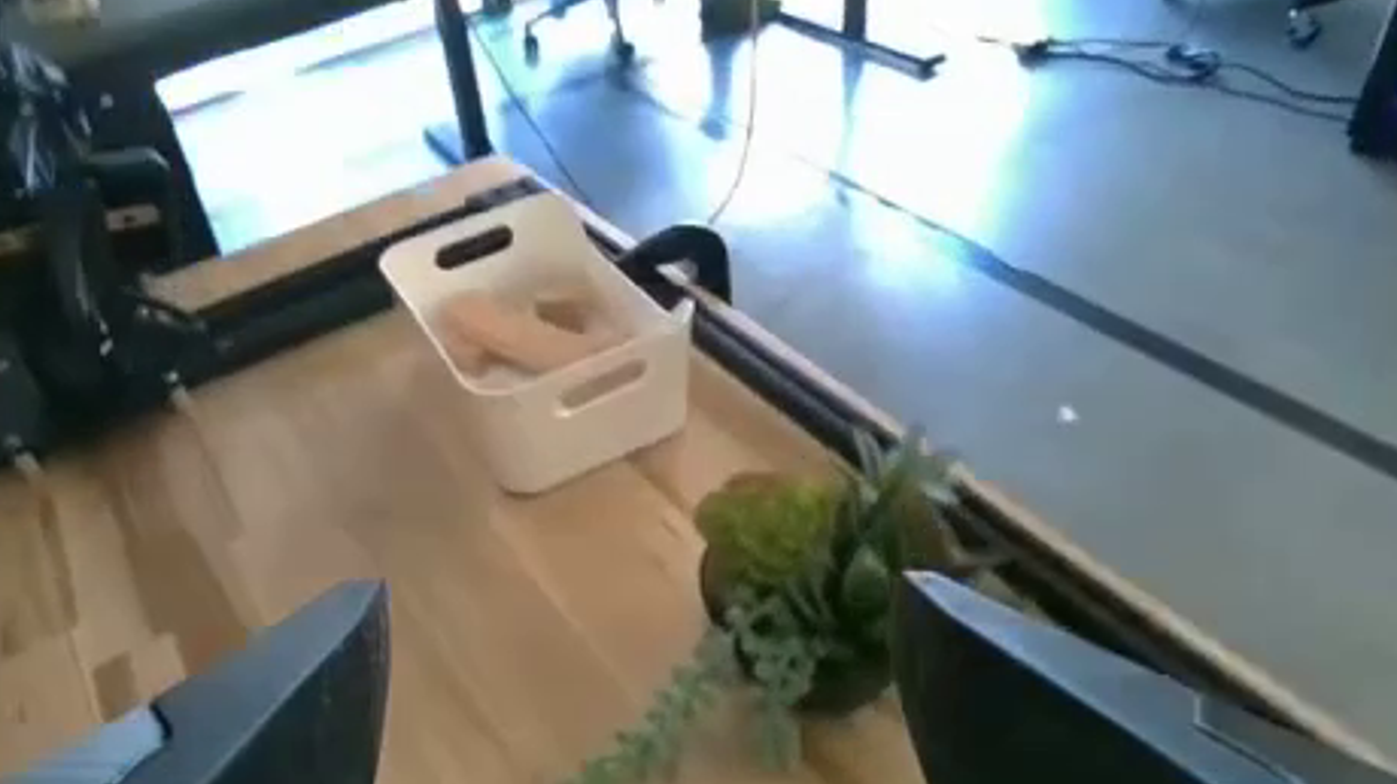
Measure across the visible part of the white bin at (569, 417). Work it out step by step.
True size: about 13.4 cm
Opposite edges: (454, 382), (632, 284)
Size in pixels = sqrt((632 - 454)^2 + (382 - 284)^2) = 203 px
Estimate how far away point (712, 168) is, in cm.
277.8
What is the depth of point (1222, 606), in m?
1.480
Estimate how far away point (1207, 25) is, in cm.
302.4
